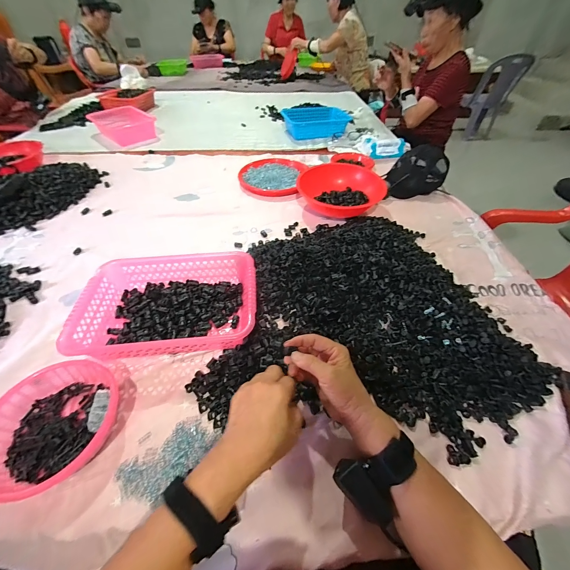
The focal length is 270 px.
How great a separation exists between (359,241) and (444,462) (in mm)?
426

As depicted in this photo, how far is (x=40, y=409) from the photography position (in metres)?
0.40

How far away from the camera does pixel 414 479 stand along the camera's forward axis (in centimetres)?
30.0

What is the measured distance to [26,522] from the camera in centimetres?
32.2

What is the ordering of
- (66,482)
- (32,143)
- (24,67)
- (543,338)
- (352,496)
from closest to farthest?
(352,496)
(66,482)
(543,338)
(32,143)
(24,67)

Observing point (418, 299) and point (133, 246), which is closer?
point (418, 299)

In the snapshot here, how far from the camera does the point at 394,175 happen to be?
89.5 cm

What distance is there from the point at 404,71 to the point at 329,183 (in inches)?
36.67

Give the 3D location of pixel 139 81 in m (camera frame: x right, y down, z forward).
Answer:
(-1.012, -1.410, 1.840)

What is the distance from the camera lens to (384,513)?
0.30 meters

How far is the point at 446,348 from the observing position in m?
0.45

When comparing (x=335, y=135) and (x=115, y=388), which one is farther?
(x=335, y=135)

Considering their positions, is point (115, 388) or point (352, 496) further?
point (115, 388)

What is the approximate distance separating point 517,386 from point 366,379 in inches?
9.34

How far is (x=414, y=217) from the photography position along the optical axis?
77.7 centimetres

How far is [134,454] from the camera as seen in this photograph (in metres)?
0.37

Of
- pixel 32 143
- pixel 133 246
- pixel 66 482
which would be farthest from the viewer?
pixel 32 143

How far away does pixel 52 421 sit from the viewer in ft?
1.30

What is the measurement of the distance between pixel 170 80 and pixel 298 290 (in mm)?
2296

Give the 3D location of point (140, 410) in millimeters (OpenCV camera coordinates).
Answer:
(-225, 195, 413)

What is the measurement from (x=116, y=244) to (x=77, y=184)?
381mm

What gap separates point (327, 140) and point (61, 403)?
1278 mm

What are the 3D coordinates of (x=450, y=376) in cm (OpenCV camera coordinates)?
(26.3, 14.6, 42.2)
